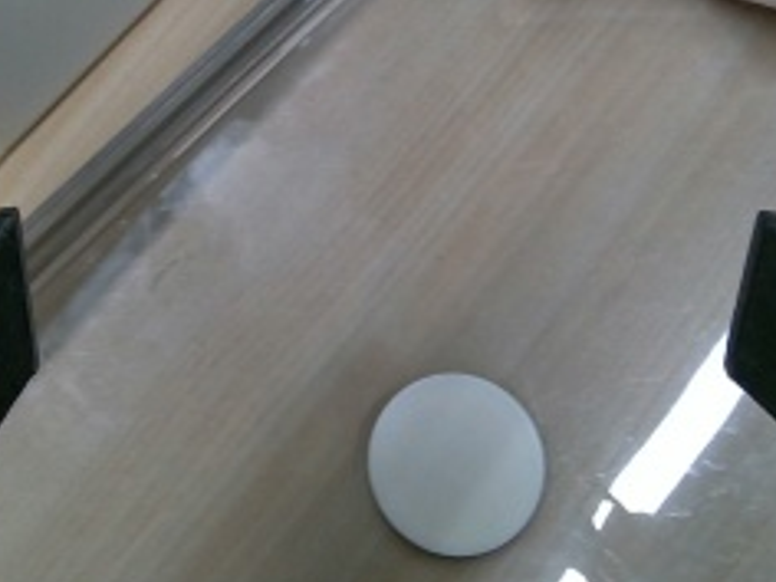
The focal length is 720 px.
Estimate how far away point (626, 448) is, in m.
0.149
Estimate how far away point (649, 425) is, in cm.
15.0
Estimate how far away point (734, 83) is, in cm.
17.1
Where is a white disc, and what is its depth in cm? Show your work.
Location: (458, 465)
Opposite edges: (455, 373), (455, 557)
Size in the image = 557 - 373 = 184 px
True size ~ 3.6 cm
Distance from the camera = focal length * true size / size in the image = 720 * 3.6 / 184 = 14.1 cm
